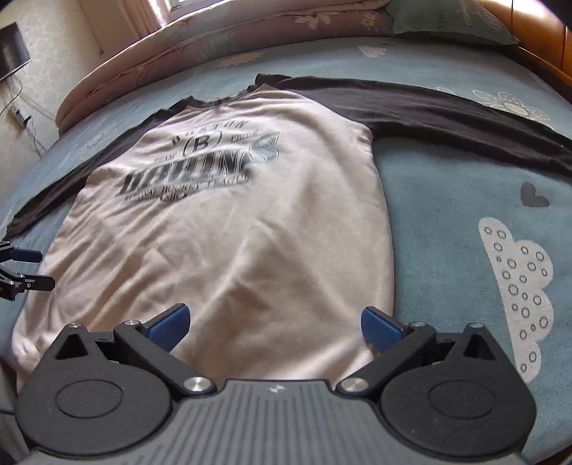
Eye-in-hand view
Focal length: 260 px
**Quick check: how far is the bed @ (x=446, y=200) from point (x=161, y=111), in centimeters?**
53.0 centimeters

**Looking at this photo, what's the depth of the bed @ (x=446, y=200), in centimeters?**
19.5 centimeters

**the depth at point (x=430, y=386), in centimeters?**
5.0 centimeters

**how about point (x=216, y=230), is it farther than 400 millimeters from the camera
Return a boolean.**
false

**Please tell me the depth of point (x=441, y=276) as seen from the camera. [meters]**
0.161 meters

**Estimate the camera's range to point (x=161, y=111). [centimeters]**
46.6 centimeters

